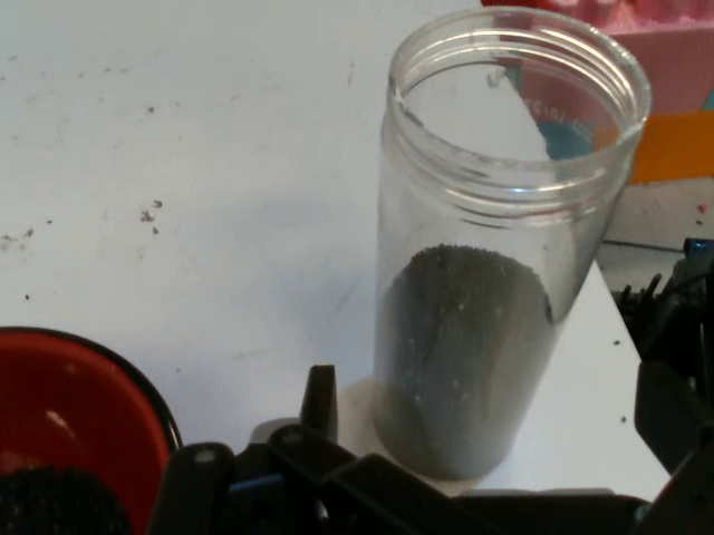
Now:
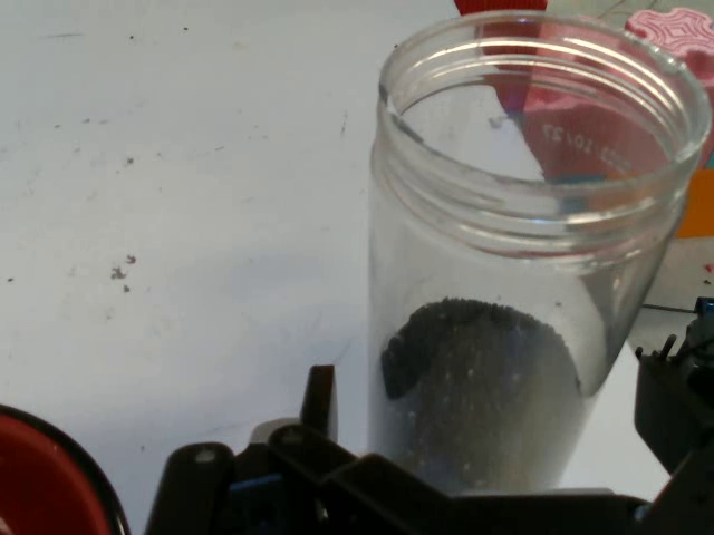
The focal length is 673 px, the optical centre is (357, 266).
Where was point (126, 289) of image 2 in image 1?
[155, 231]
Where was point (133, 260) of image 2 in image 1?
[159, 204]
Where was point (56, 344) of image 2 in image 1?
[95, 280]
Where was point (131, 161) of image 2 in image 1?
[151, 110]
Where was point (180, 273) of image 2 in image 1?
[202, 217]
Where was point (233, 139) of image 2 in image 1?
[246, 89]
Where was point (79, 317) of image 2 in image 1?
[114, 256]
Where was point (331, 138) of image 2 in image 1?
[339, 89]
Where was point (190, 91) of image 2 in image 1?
[203, 41]
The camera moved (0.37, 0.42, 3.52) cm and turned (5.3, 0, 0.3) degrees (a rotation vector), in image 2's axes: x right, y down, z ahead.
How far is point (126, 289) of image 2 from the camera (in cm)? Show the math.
Same point in image 1: (155, 231)
Lens distortion: small
Without the rotation = (155, 231) rotated by (-5.3, 0, -0.3) degrees = (155, 294)
Disparity in x = 155 - 126 = 29 px
Pixels from centre = 155 - 357 = -202 px
Depth = (focal length * move right - pixels from centre * move ahead) / disparity = (673 * 0.37 - (-202) * 3.52) / 29 = (249.01 - (-711.04)) / 29 = 960.05 / 29 = 33.1 cm
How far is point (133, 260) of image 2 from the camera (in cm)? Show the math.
Same point in image 1: (159, 204)
Lens distortion: small
Without the rotation = (159, 204) rotated by (-5.3, 0, -0.3) degrees = (160, 267)
Disparity in x = 160 - 133 = 27 px
Pixels from centre = 160 - 357 = -197 px
Depth = (focal length * move right - pixels from centre * move ahead) / disparity = (673 * 0.37 - (-197) * 3.52) / 27 = (249.01 - (-693.44)) / 27 = 942.45 / 27 = 34.9 cm
